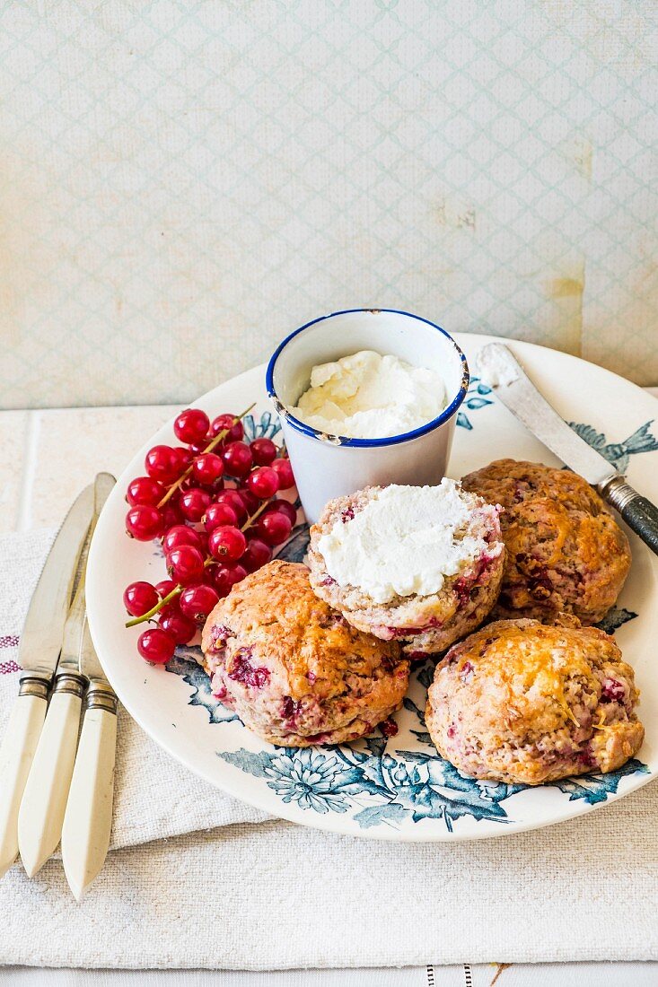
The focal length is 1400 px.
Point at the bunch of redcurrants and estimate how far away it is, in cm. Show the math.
Pixel: (203, 522)
Edges: (151, 660), (246, 412)
Span in the image = sqrt((246 - 151)^2 + (660 - 412)^2) = 266 px
Real span ≈ 9.9 cm
Distance from the camera = focal length * real span / span in the image = 1400 * 9.9 / 266 = 52.1 cm
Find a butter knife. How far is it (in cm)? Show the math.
Pixel: (59, 728)
Edges: (32, 876), (104, 473)
Span in the image = sqrt((104 - 32)^2 + (876 - 473)^2) = 409 px
Real span ≈ 13.6 cm
Distance from the camera = focal length * real span / span in the image = 1400 * 13.6 / 409 = 46.6 cm
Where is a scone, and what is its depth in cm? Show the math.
Pixel: (534, 702)
Edges: (428, 703), (636, 702)
Span in the image = sqrt((636 - 428)^2 + (703 - 702)^2) = 208 px
Real span ≈ 6.4 cm
Distance from the camera = focal length * real span / span in the image = 1400 * 6.4 / 208 = 43.1 cm
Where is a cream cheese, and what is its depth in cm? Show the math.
Pixel: (405, 540)
Edges: (326, 568), (474, 519)
Span in the image = sqrt((474 - 326)^2 + (568 - 519)^2) = 156 px
Real span ≈ 5.0 cm
Distance from the camera = focal length * real span / span in the image = 1400 * 5.0 / 156 = 44.9 cm
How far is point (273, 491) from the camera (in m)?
0.53
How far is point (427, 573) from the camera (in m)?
0.44
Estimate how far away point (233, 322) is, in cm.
59.7
